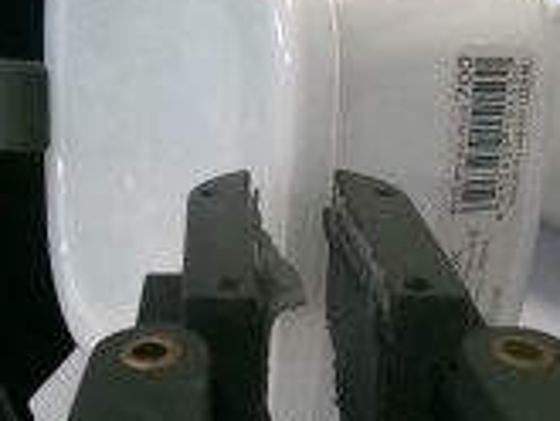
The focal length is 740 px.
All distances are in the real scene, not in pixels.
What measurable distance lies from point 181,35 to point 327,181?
53 mm

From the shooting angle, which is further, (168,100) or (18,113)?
(18,113)

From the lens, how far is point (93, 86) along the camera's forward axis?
182 millimetres

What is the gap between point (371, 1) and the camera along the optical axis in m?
0.125

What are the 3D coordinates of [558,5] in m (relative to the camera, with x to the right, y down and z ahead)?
(0.177, -0.132, 0.482)

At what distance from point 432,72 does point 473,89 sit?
1.3 cm

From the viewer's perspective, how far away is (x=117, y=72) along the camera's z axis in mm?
172

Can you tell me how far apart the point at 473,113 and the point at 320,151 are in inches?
1.95

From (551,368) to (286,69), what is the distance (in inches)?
2.12

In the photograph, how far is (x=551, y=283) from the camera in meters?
0.375

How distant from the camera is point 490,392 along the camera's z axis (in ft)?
0.214

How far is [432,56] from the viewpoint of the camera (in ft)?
0.439

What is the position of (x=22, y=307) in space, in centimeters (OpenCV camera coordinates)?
(-46.4, 17.3, 129.9)

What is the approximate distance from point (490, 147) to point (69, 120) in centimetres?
10.9

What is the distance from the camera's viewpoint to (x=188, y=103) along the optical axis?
14.8 centimetres

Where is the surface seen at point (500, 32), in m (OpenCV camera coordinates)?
(0.043, -0.035, 0.148)

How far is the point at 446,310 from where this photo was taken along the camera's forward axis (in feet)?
0.247

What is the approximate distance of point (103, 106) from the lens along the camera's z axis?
18.0 cm
